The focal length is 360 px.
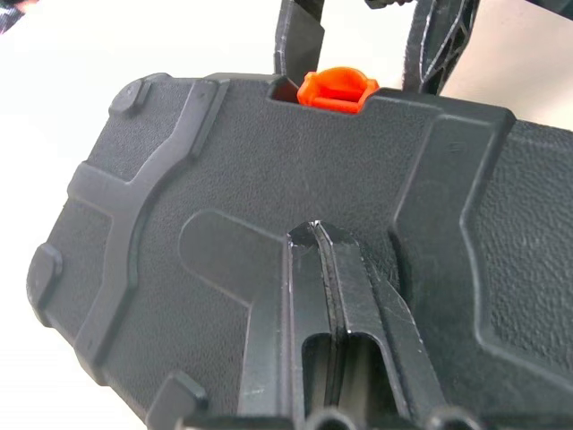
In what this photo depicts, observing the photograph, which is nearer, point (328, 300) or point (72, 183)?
point (328, 300)

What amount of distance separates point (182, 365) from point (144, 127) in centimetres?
12.4

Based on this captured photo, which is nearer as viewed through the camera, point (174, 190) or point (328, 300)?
point (328, 300)

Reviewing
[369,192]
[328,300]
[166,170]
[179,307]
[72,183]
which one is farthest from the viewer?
[72,183]

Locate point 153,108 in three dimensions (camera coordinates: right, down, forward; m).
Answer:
(-0.072, -0.059, 0.191)

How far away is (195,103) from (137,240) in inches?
2.80

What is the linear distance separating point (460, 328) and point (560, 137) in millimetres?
62

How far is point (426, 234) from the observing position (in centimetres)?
10.3

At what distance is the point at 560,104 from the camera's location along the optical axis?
0.143m

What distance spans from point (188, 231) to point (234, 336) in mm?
52

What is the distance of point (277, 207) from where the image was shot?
0.394 ft

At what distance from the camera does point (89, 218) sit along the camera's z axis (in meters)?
0.189

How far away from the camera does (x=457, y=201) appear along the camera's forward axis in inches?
4.08

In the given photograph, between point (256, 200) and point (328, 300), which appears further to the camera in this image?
point (256, 200)

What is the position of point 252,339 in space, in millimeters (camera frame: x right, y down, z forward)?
(-6, 21, 60)

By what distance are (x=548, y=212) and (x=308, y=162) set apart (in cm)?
7.0

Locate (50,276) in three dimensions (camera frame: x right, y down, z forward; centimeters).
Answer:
(-12.4, 3.1, 18.5)

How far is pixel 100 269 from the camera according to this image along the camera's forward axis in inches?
6.79

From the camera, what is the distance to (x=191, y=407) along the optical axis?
4.71 inches

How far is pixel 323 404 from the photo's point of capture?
6.3 cm

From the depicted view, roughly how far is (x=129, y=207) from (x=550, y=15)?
21.8cm

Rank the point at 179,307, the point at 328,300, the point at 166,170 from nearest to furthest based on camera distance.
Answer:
the point at 328,300 < the point at 179,307 < the point at 166,170

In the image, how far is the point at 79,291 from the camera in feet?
0.578
